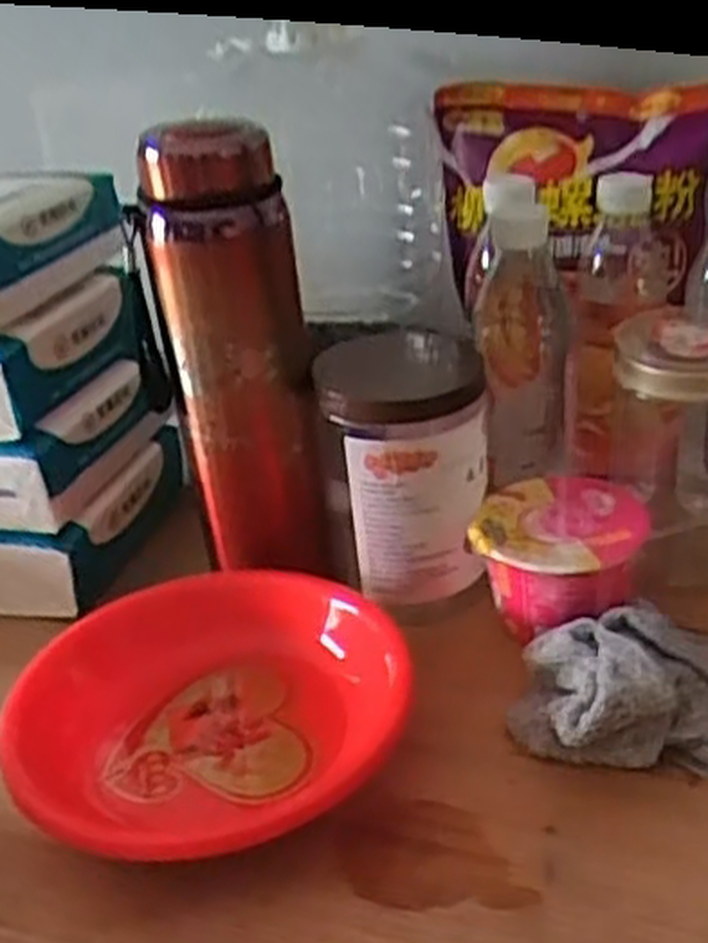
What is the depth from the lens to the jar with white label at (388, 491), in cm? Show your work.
Edges: (386, 330), (416, 621)
Physical span parallel to the image plane ≈ 17.3 cm
Span in the image = √((416 - 386)² + (621 - 330)²) = 293 px
Focal length ≈ 1060 px
Depth = focal length · physical span / span in the image = 1060 · 17.3 / 293 = 62.6 cm
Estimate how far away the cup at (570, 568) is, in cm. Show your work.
Edges: (488, 582), (650, 514)
Physical span parallel to the image plane ≈ 10.3 cm
Span in the image = √((650 - 488)² + (582 - 514)²) = 176 px
Depth = focal length · physical span / span in the image = 1060 · 10.3 / 176 = 62.0 cm
